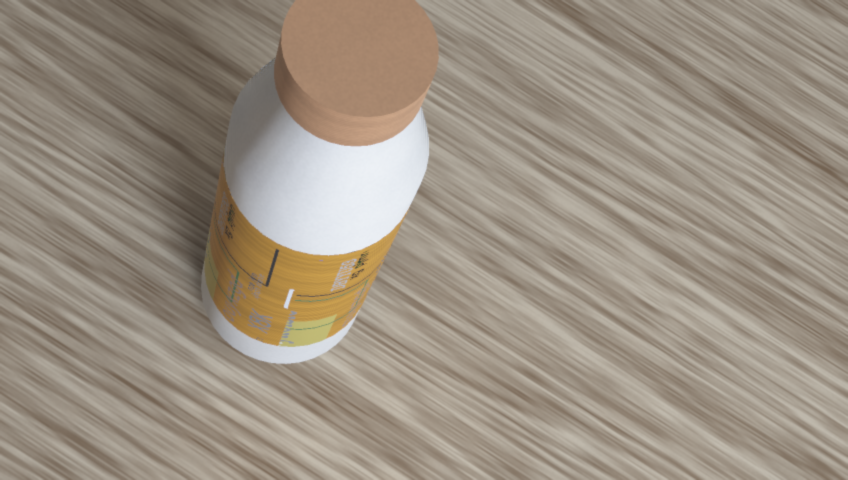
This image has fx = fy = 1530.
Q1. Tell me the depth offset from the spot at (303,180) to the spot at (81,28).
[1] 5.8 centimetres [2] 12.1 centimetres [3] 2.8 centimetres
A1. 2

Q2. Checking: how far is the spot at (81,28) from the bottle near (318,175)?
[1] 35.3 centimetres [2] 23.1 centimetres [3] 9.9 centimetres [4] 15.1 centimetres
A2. 4

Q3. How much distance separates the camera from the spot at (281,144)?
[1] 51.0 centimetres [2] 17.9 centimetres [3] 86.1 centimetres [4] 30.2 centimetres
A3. 4

